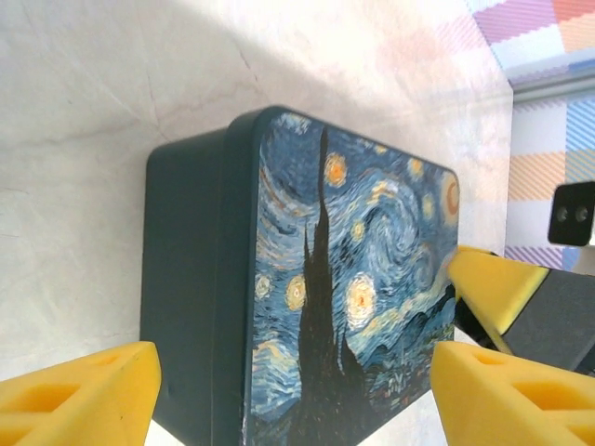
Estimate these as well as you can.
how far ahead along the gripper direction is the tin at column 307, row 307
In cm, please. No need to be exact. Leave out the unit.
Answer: 3
